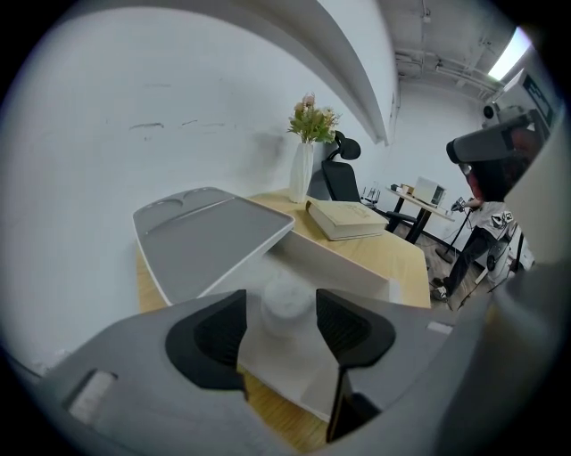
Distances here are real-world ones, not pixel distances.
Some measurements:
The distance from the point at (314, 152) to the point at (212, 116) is 0.561 metres.
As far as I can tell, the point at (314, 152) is 0.695 metres from the camera.
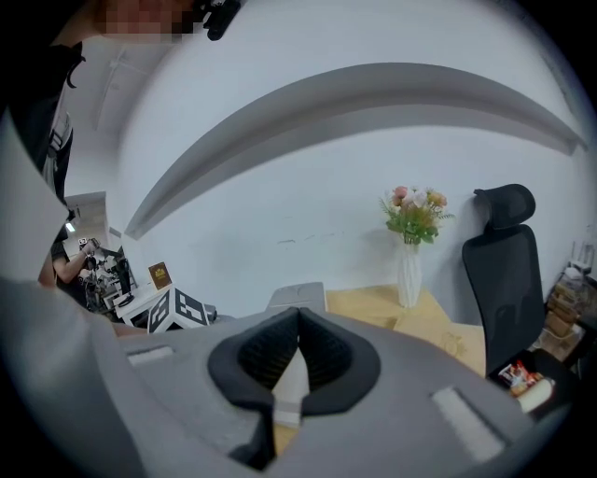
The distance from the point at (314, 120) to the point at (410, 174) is 0.412 metres.
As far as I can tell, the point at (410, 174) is 0.403 metres from the camera.
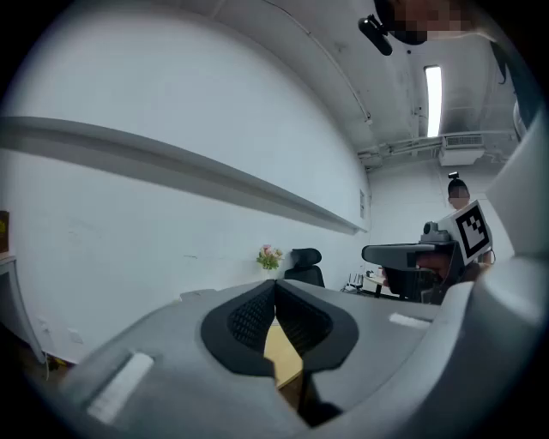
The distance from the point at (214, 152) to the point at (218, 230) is 0.440 metres.
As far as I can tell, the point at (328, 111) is 1.670 metres from the camera.
